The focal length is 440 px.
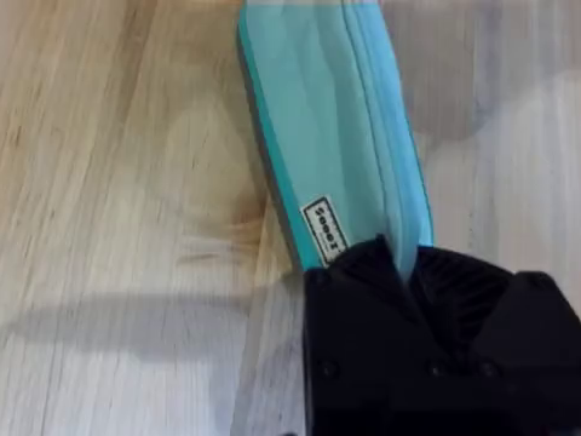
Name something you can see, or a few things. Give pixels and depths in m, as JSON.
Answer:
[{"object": "small white label", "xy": [324, 228], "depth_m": 0.217}]

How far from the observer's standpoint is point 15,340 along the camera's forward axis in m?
0.231

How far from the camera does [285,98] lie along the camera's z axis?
231 mm

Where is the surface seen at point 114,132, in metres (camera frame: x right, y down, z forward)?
(-0.107, -0.052, 0.269)

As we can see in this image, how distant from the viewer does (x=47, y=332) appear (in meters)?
0.235

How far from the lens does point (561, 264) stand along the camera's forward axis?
305 mm

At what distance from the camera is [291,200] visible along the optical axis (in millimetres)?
227

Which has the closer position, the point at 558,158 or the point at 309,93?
the point at 309,93

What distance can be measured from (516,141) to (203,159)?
0.743ft

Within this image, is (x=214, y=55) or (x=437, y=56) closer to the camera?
(x=214, y=55)

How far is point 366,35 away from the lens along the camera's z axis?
206 millimetres

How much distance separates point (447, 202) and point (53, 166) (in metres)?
0.249

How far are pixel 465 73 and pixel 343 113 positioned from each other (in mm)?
170

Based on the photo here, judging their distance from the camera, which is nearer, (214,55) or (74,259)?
(74,259)

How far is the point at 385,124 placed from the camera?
7.82 inches

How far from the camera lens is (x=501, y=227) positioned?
11.93 inches

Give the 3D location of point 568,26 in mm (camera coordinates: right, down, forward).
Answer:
(230, -158, 363)

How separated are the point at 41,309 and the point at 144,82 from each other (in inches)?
5.79
